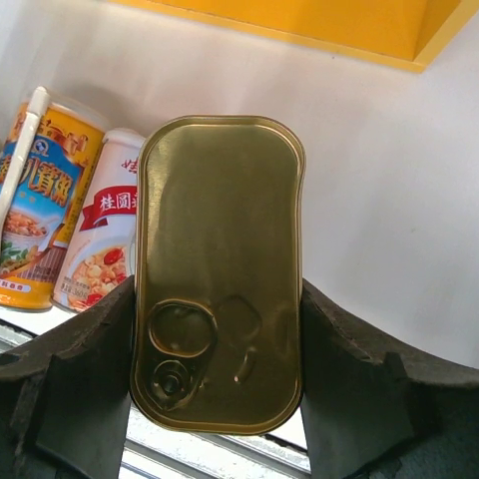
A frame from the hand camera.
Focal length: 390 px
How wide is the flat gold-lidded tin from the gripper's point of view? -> 5.3cm.
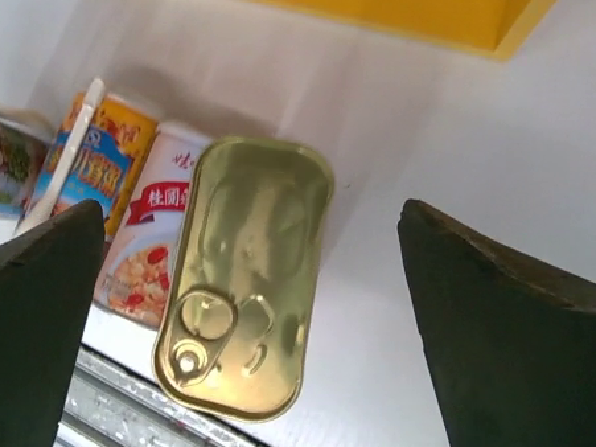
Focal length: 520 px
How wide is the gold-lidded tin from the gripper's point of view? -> 5.4cm.
